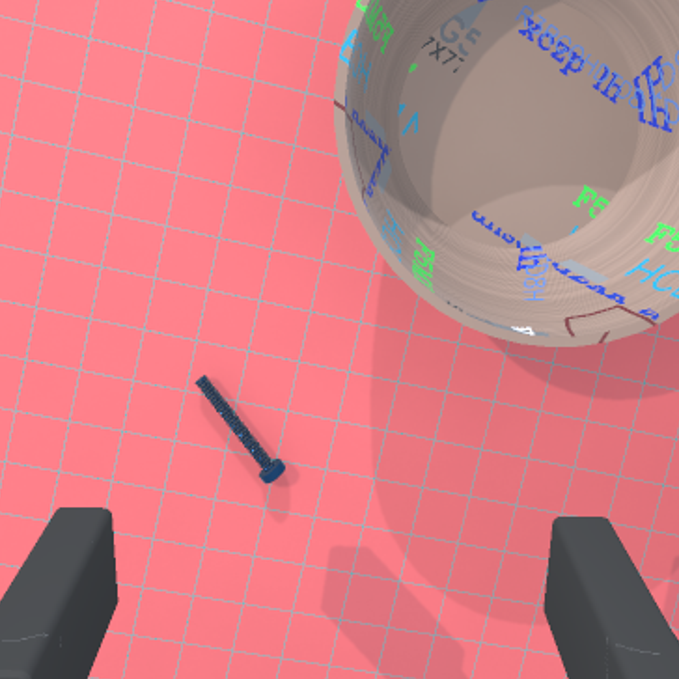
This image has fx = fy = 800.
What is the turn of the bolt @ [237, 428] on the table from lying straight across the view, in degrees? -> 54 degrees
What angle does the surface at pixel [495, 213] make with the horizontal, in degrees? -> 0 degrees
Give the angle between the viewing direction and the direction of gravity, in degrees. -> 12 degrees
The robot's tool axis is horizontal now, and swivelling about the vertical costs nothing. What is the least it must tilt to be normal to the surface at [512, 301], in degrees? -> 28 degrees
